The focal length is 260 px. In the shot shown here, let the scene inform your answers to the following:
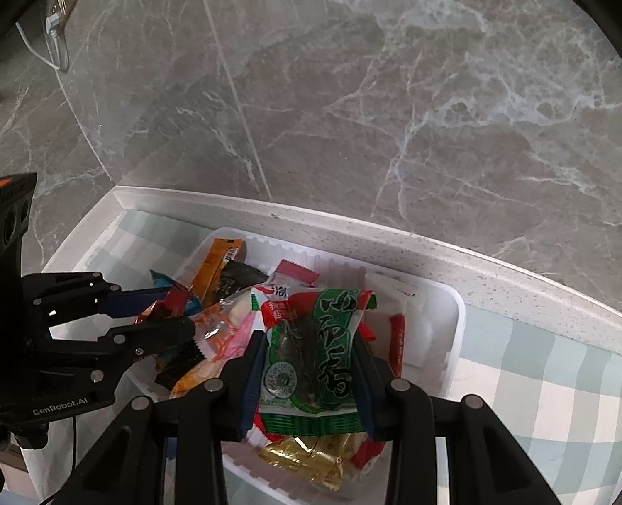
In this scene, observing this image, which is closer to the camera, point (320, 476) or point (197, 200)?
point (320, 476)

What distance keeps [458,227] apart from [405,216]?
42mm

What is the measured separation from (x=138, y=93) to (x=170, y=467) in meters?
0.391

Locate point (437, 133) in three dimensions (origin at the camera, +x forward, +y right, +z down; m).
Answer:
(0.126, 0.075, -0.072)

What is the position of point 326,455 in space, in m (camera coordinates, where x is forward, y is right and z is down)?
(0.106, 0.009, 0.111)

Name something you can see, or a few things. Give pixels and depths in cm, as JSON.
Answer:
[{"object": "gold packet", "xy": [309, 458], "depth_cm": 10.6}, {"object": "white plastic bin", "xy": [454, 313], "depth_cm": 17.2}, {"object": "speckled white counter ledge", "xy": [429, 251], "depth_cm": 18.4}]

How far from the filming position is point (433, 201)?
6.41 inches

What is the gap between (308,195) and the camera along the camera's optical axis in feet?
0.723

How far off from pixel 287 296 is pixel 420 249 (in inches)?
4.74

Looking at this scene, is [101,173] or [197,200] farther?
[101,173]

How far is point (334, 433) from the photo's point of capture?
0.297ft

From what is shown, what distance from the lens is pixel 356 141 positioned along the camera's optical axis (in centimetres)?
15.9

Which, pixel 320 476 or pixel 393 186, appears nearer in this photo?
pixel 320 476

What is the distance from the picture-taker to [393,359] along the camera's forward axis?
15.0cm

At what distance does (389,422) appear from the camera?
2.46 inches

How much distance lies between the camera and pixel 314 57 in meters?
0.123

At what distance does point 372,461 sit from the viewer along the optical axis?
10.9cm

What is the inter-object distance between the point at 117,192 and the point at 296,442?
57.8cm
